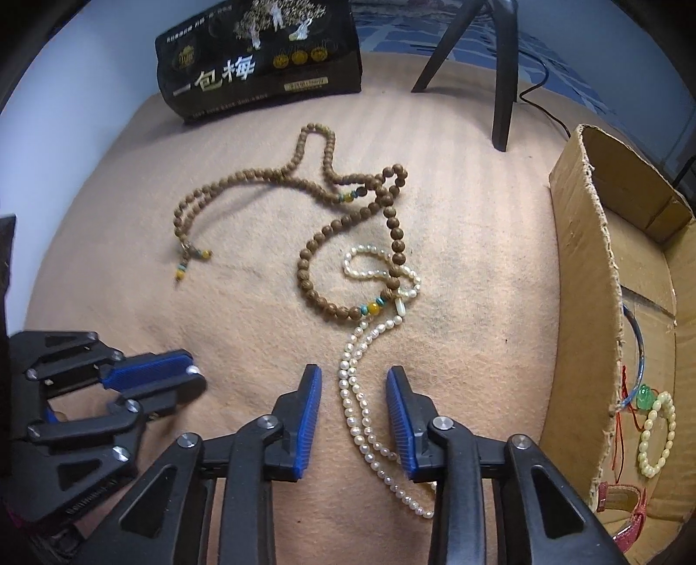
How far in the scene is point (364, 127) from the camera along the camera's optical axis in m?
0.20

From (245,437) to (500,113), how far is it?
0.909ft

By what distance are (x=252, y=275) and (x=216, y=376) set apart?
0.207 feet

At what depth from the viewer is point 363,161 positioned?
0.586ft

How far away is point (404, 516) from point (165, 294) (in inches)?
8.00

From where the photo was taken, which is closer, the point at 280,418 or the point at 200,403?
the point at 280,418

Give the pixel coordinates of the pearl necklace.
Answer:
[344, 384]

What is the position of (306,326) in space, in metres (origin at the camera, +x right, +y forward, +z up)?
(-0.023, 0.138, -0.013)

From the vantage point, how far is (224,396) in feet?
0.42

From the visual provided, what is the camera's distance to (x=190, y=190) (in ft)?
0.64

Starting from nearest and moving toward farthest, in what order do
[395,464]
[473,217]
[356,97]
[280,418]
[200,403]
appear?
1. [280,418]
2. [395,464]
3. [200,403]
4. [473,217]
5. [356,97]

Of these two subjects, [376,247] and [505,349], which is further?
[376,247]

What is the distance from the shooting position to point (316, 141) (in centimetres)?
19.3

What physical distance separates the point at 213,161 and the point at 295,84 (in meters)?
0.12

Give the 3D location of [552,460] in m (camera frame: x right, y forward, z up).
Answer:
(0.091, 0.079, -0.072)

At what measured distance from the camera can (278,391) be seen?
0.13 meters

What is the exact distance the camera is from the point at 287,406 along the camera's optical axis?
9.1 cm

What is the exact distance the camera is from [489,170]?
166 mm
